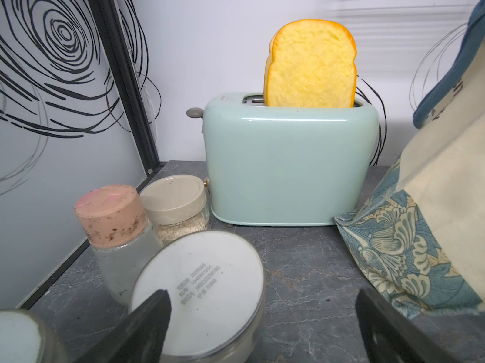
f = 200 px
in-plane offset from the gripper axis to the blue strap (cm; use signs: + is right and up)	+18.9, +12.7
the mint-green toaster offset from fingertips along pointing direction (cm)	16.8
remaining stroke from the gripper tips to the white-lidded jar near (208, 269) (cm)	3.8
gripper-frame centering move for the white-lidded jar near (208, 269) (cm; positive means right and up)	-3.7, -2.4
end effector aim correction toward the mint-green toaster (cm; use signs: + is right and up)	+3.0, +0.4
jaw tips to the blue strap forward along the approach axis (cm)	15.6
